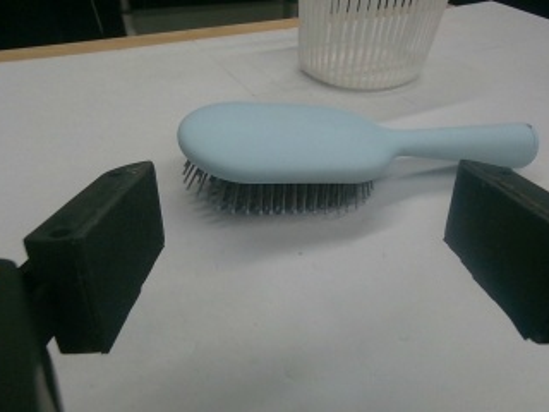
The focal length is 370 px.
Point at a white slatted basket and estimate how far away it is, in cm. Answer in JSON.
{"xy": [366, 38], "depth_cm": 30.5}
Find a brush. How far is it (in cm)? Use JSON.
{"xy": [285, 158], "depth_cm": 18.4}
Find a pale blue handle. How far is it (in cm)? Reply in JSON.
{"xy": [501, 145], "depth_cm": 23.5}
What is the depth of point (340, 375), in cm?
14.5
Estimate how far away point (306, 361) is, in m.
0.149
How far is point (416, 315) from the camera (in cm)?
16.7
